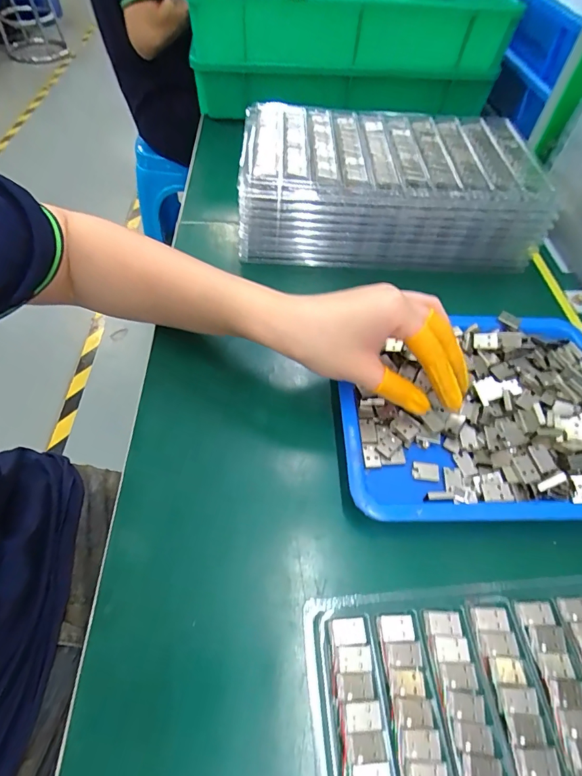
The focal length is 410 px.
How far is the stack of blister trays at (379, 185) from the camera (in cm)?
43.2
